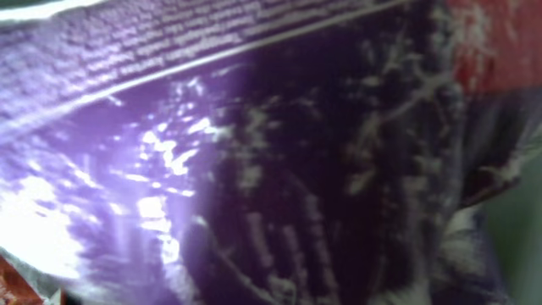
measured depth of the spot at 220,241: 7 cm.
